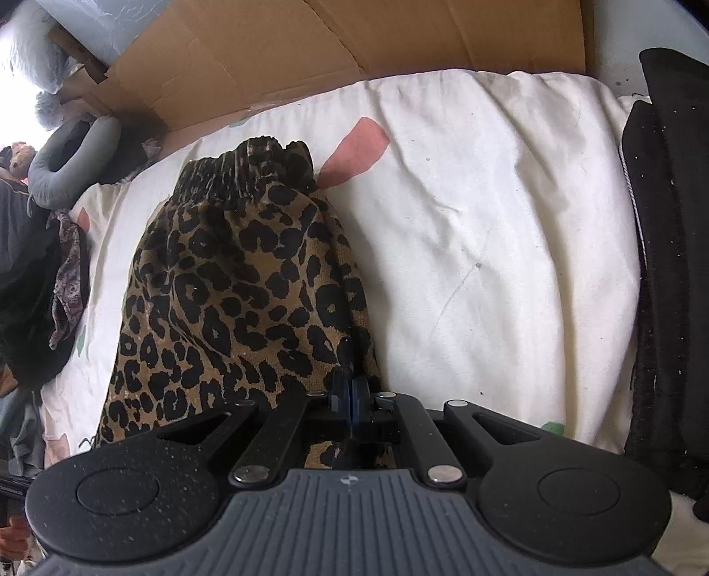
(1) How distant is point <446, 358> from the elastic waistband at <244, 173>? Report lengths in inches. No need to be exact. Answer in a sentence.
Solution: The vector from the elastic waistband at <244, 173> to point <446, 358> has a length of 7 inches.
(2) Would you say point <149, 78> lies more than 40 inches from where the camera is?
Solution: No.
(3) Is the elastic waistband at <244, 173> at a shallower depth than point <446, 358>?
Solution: No.
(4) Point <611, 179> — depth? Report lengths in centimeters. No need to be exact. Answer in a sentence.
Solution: The range from the camera to point <611, 179> is 14 centimeters.
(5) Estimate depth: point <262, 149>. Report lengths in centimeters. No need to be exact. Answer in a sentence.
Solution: The depth of point <262, 149> is 20 centimeters.
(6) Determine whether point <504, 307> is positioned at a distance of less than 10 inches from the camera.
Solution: Yes.
